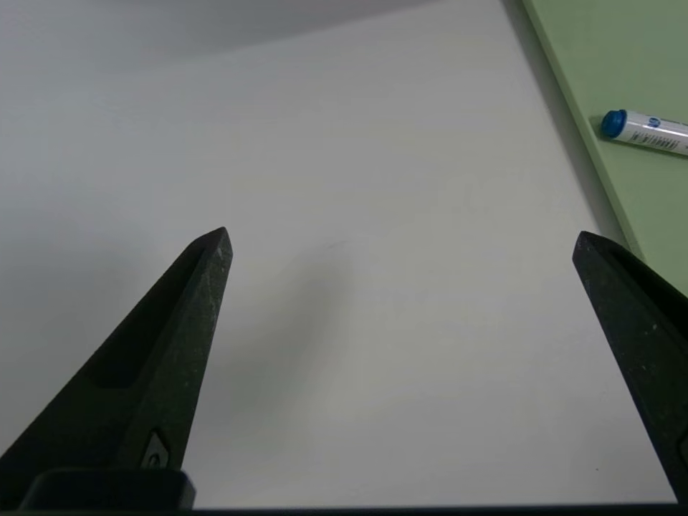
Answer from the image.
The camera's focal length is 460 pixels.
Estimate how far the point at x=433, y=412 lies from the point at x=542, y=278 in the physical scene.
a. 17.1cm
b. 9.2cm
b.
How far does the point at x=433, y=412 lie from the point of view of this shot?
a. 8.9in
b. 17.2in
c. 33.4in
a.
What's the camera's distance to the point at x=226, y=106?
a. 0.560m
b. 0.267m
b.
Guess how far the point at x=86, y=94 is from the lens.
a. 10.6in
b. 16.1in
a.
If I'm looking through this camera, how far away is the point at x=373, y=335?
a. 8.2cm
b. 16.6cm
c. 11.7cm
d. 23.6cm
d.
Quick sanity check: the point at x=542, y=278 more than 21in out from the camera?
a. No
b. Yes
a.
